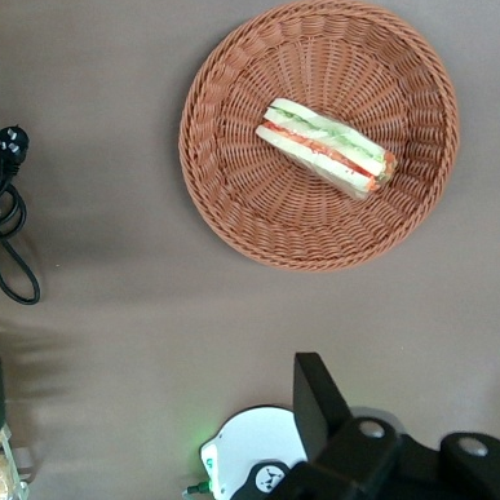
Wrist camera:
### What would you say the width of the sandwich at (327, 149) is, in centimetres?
5.5 centimetres

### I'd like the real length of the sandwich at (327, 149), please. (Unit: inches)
5.8 inches

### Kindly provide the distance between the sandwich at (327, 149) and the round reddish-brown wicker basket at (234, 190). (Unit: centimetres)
13.5 centimetres

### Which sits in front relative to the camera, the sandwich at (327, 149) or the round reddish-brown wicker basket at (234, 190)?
The sandwich

